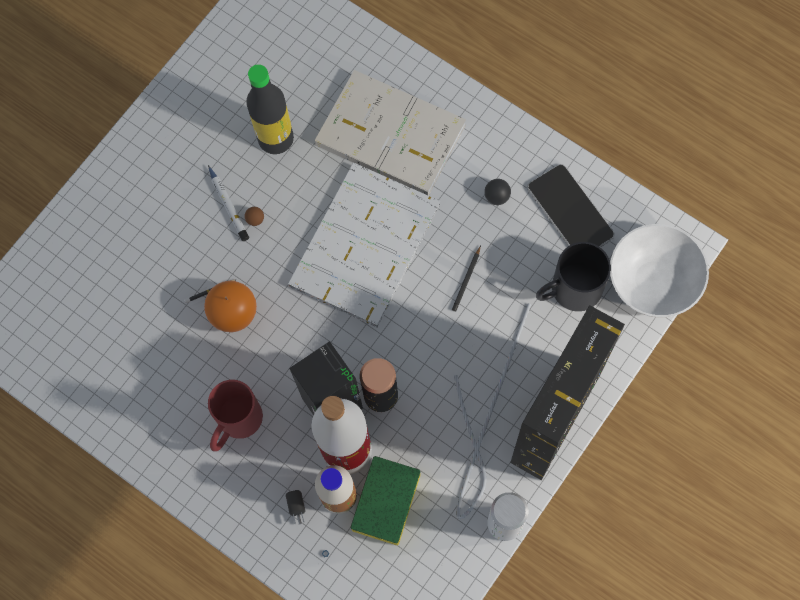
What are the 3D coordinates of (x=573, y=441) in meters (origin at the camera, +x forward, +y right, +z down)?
(2.041, 0.265, 0.216)

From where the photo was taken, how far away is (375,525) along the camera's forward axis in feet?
6.493

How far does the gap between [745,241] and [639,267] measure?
1.021 meters

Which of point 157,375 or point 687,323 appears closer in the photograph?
point 157,375

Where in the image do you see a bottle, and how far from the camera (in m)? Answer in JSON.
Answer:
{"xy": [342, 434], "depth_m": 1.828}

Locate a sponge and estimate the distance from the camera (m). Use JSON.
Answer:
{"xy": [385, 500], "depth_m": 1.990}

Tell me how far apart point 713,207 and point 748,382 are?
417 mm

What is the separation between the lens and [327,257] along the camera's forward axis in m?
2.123

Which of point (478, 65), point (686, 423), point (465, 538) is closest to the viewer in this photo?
point (465, 538)

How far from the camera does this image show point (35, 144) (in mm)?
3166

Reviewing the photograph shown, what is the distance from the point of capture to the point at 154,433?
206.2 cm

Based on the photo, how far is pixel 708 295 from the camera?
118.62 inches

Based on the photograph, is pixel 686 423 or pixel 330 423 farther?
pixel 686 423

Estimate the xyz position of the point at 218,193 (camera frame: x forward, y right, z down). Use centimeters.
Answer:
(216.7, -29.5, -17.3)

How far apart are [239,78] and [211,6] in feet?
3.606

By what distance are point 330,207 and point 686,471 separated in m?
1.170

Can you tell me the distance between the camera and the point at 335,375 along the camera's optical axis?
1.880 metres

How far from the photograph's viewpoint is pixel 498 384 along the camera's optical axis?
2.067m

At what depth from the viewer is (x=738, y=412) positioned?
2932 millimetres
